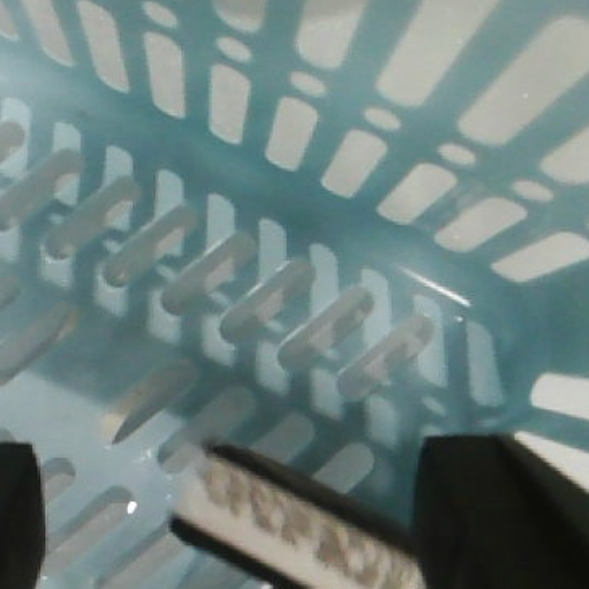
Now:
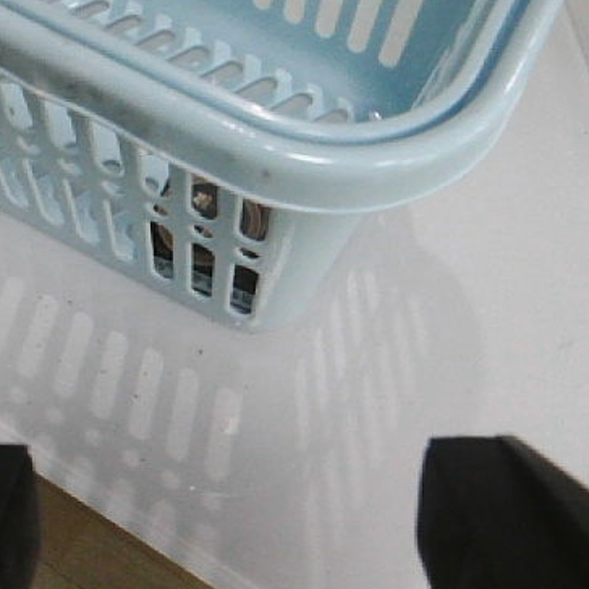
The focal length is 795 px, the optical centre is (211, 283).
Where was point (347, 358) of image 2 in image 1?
out of view
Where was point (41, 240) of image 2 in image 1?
out of view
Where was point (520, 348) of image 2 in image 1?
out of view
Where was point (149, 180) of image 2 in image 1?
out of view
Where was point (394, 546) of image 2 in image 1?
out of view
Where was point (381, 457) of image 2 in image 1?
out of view
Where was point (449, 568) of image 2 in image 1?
on the gripper
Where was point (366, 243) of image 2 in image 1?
hidden
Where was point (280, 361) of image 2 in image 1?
out of view
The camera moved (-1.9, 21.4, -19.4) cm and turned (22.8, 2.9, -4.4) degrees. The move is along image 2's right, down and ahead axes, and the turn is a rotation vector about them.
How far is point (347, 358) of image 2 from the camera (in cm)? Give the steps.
Same point in image 1: out of view, so can't triangulate
Depth: about 38.1 cm
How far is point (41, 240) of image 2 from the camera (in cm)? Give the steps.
Same point in image 1: out of view, so can't triangulate
Depth: about 39.7 cm
